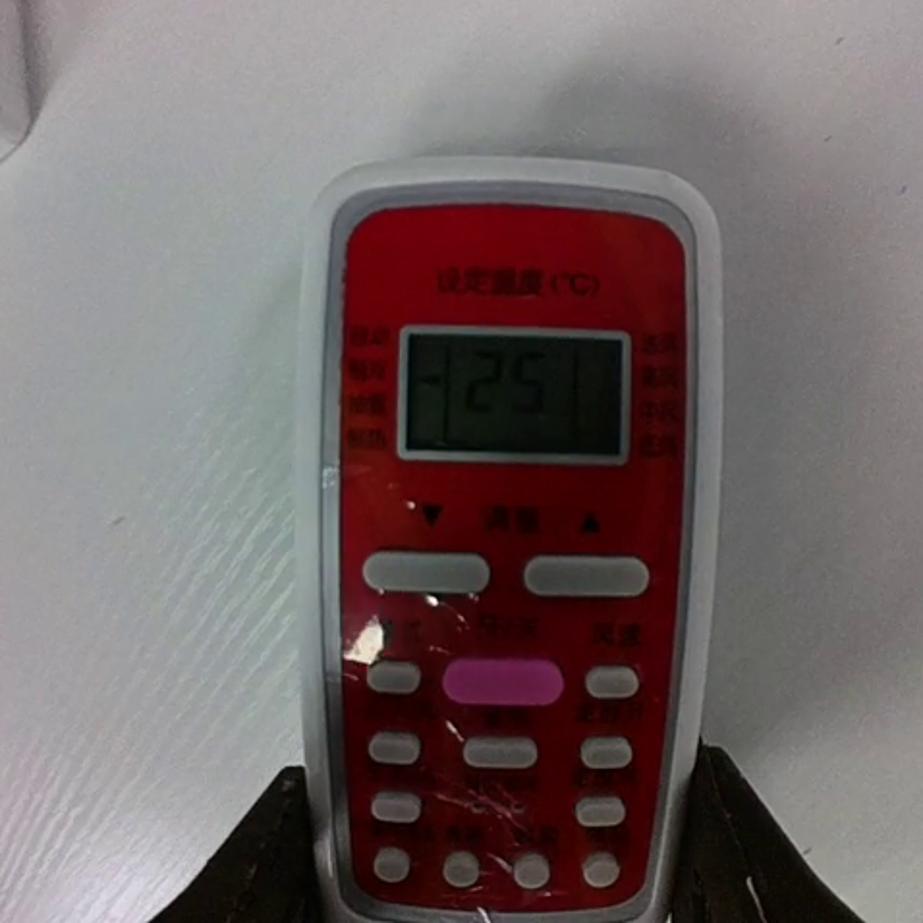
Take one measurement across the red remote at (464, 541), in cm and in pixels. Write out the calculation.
True span ≈ 5.1 cm
Edge pixels: (298, 541), (715, 541)
Apparent span = 715 - 298 = 417 px
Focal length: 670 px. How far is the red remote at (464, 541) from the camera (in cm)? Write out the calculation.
Distance from the camera = focal length * true span / apparent span = 670 * 5.1 / 417 = 8.2 cm
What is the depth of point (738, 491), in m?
0.10
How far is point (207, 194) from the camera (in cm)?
10.2
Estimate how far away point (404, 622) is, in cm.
7.6
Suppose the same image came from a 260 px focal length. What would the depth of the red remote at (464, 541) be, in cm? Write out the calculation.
Distance from the camera = focal length * true span / apparent span = 260 * 5.1 / 417 = 3.2 cm
